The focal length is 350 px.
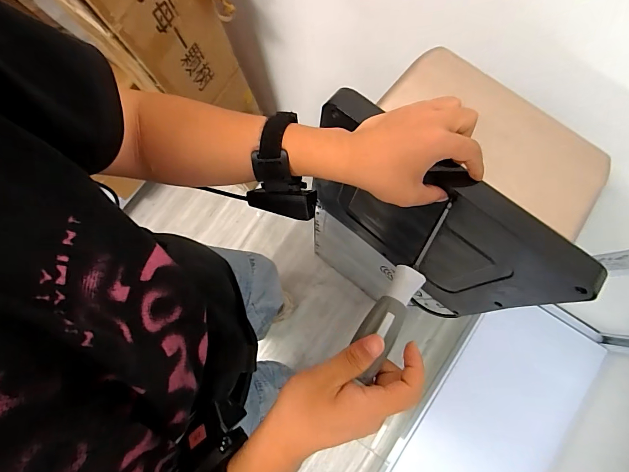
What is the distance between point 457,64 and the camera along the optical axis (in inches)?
14.86

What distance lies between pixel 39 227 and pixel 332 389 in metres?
0.22

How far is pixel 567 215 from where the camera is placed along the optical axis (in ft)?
1.12

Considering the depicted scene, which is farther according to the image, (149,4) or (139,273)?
(149,4)

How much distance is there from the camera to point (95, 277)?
0.24 metres

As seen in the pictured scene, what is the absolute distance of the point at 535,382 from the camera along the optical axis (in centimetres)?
120.6

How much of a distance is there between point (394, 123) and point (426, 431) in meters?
1.34

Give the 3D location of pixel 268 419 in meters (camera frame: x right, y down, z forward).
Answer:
(-0.036, 0.143, 0.273)

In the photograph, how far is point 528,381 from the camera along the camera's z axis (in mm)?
1220

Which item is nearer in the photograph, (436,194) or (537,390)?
(436,194)

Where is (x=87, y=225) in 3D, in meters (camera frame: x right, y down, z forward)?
(-0.152, -0.007, 0.234)

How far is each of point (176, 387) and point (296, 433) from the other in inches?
4.35

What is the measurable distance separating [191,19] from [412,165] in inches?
23.88

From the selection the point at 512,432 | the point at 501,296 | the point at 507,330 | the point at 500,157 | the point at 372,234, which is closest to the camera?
the point at 500,157

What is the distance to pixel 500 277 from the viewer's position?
0.41m

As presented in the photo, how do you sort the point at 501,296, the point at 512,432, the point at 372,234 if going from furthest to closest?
the point at 512,432 → the point at 372,234 → the point at 501,296

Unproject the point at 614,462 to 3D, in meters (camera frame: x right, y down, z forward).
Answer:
(0.826, 0.624, 0.960)

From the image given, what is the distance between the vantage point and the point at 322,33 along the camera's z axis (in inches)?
31.13

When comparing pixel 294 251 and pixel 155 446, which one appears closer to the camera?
pixel 155 446

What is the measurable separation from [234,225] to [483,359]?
3.563ft

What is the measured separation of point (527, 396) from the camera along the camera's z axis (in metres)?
1.21

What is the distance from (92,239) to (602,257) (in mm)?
961

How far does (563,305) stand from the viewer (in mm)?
1195
